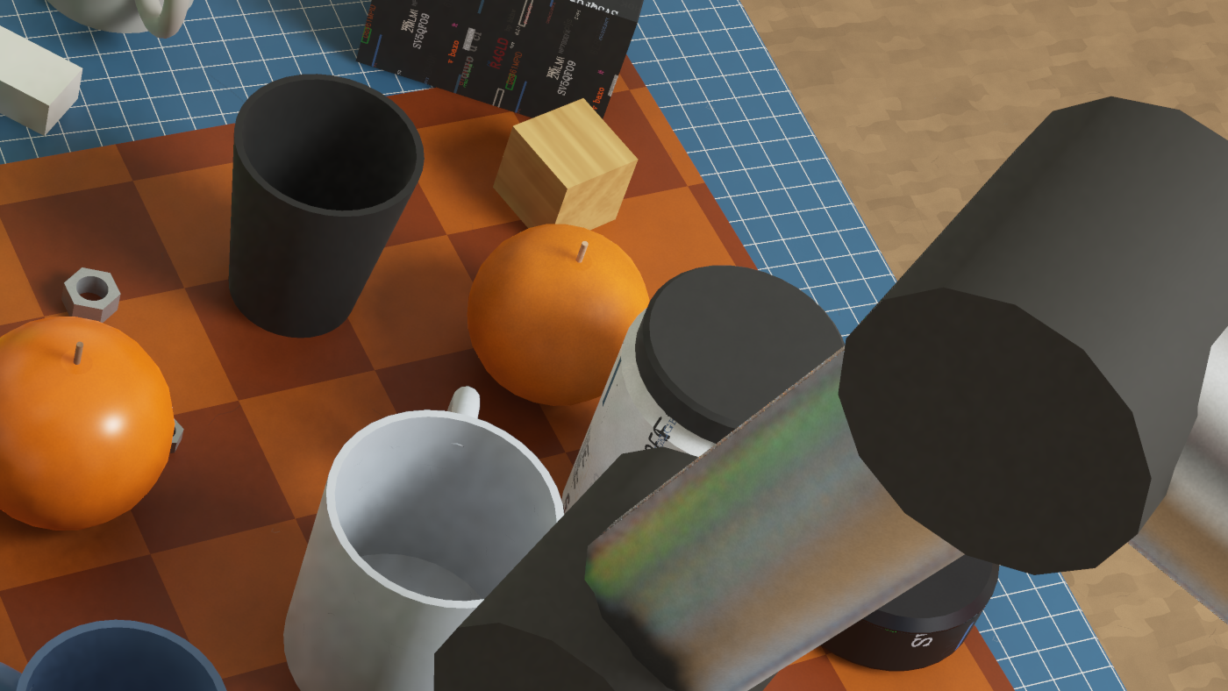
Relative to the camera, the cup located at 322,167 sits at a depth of 1.187 meters.
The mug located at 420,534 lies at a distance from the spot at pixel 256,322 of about 0.126 meters.
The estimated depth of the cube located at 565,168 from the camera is 1.228 meters.
